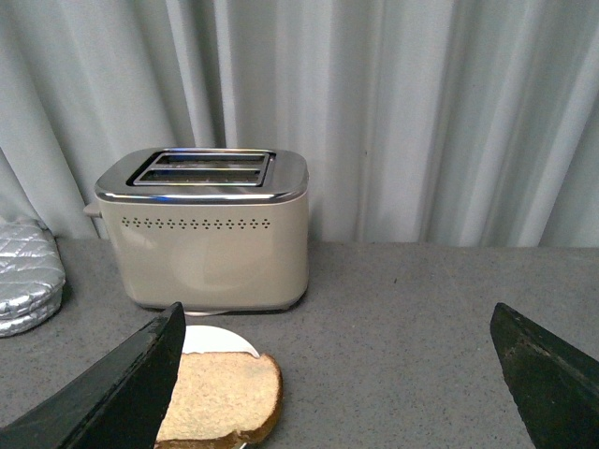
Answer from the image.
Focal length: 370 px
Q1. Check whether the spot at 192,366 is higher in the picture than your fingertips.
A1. No.

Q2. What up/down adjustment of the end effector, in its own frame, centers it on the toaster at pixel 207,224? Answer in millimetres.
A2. 135 mm down.

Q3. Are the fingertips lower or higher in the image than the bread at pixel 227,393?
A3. Higher.

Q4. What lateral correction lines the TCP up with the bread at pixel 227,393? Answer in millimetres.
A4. 81 mm to the left.

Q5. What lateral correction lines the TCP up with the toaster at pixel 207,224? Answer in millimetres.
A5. 113 mm to the left.

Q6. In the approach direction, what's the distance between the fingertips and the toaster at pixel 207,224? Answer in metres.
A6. 0.289 m.

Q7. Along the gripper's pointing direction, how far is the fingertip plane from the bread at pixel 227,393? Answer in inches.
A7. 6.4 in.

